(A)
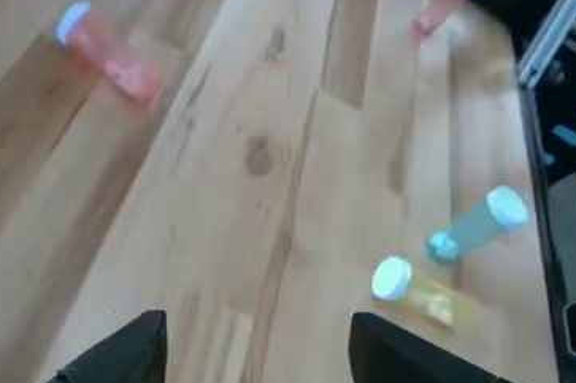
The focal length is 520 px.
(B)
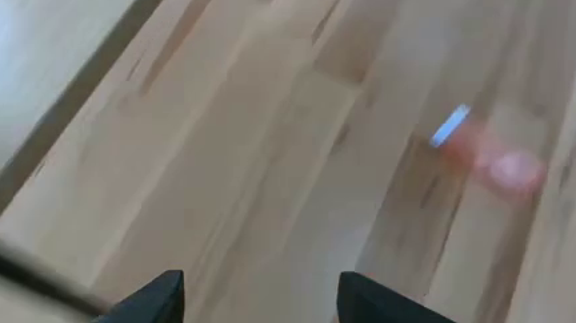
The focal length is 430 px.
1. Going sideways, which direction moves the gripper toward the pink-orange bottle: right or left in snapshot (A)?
left
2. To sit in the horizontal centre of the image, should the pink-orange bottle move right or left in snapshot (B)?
left
